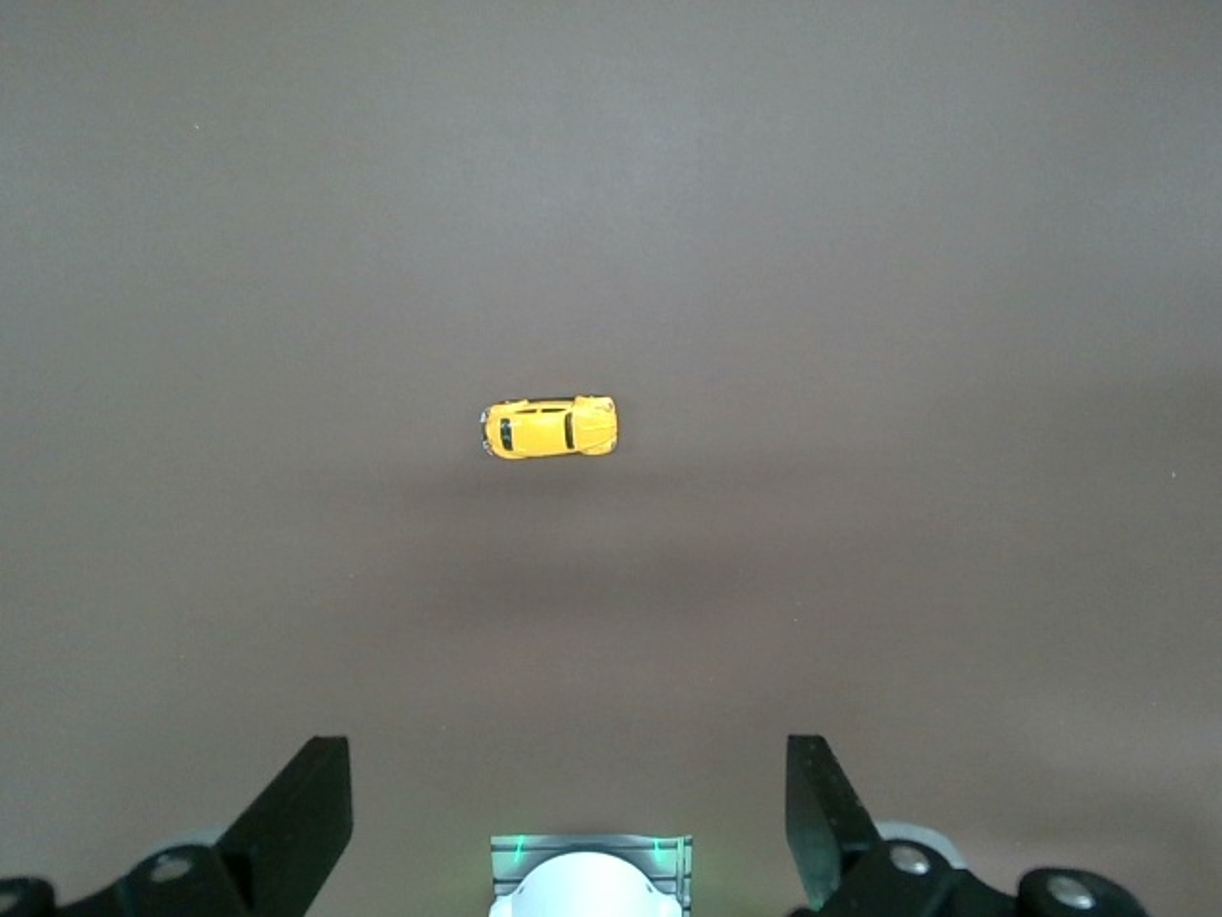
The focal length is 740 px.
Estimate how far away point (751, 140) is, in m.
0.563
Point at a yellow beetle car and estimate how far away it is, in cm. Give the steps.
Location: (527, 428)
Endpoints: (484, 431), (617, 424)
Size in the image = √((617 − 484)² + (431 − 424)²) = 133 px
Actual size ≈ 10.7 cm
Distance = focal length × actual size ÷ size in the image = 740 × 10.7 ÷ 133 = 59.5 cm
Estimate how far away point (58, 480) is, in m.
0.620
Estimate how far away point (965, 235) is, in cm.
58.2
